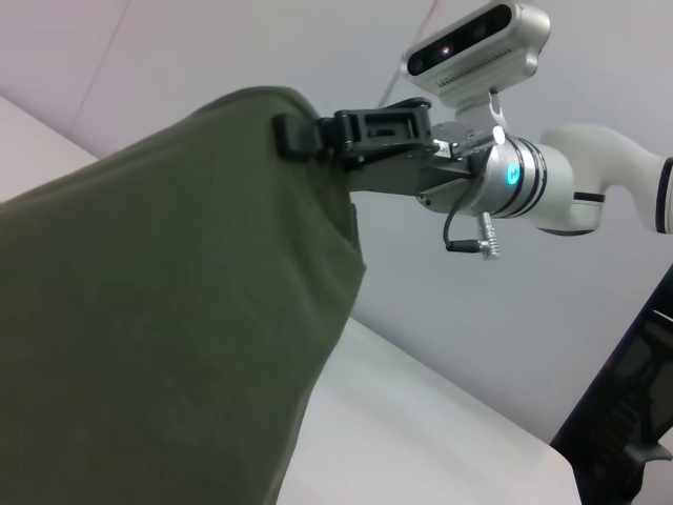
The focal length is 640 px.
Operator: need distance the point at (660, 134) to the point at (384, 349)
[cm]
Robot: 40.3 centimetres
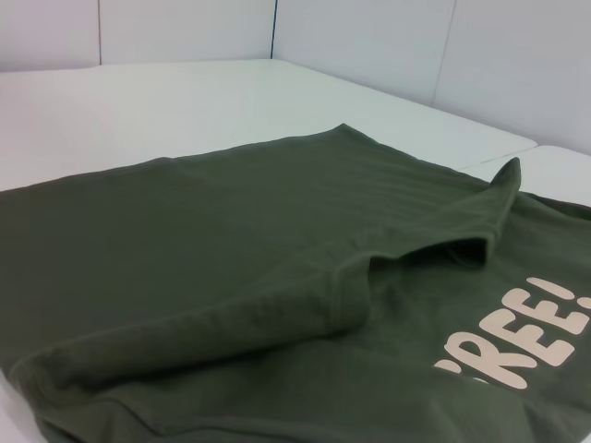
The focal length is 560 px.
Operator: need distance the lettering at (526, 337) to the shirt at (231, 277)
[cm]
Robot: 19.8 centimetres
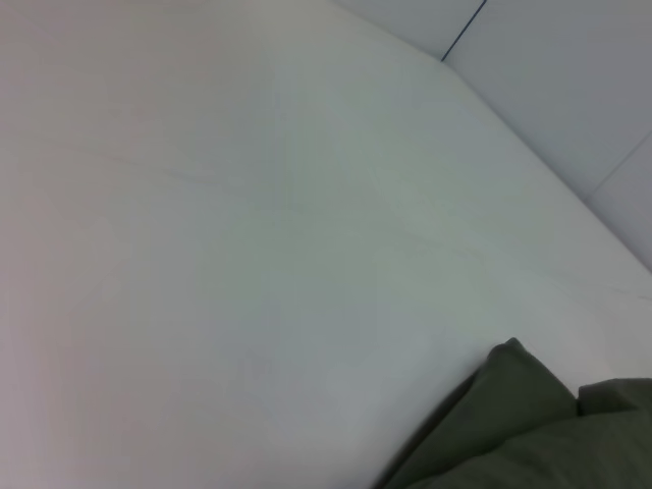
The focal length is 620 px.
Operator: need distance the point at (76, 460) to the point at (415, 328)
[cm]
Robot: 21.1 centimetres
